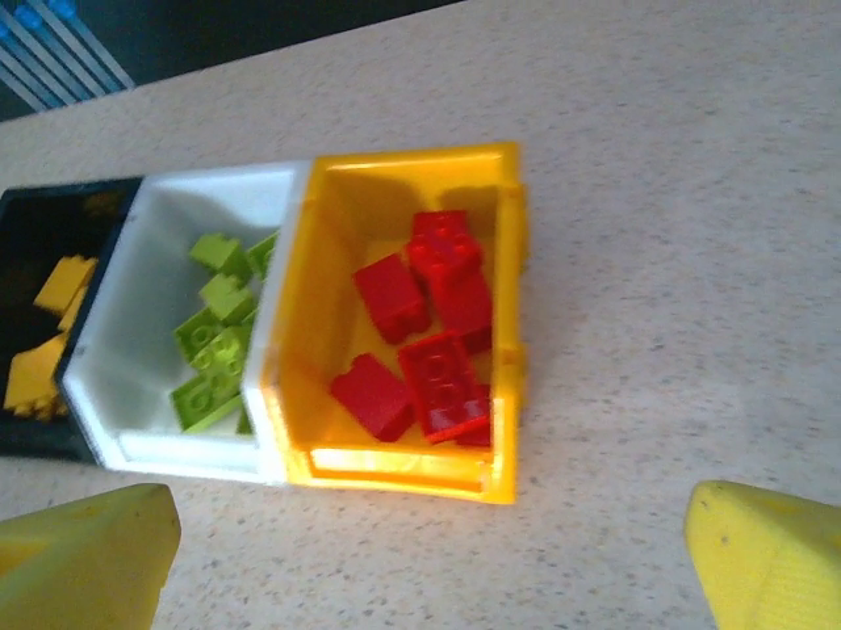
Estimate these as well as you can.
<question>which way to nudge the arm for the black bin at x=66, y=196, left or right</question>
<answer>Left</answer>
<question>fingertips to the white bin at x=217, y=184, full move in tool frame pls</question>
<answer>Left: 12.9 centimetres, then up: 0.8 centimetres, then forward: 25.2 centimetres</answer>
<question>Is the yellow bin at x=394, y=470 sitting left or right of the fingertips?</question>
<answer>Left</answer>
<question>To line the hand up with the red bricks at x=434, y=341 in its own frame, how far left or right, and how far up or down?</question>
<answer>Right: 0.4 centimetres, then down: 5.4 centimetres</answer>
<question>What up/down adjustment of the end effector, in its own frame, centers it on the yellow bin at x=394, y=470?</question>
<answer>Down: 10.8 centimetres</answer>
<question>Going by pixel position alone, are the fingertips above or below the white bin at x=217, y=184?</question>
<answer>Below</answer>
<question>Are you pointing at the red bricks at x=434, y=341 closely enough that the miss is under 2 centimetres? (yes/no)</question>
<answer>No</answer>
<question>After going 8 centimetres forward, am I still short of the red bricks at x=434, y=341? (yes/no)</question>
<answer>Yes</answer>
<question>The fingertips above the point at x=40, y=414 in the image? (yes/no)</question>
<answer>No</answer>
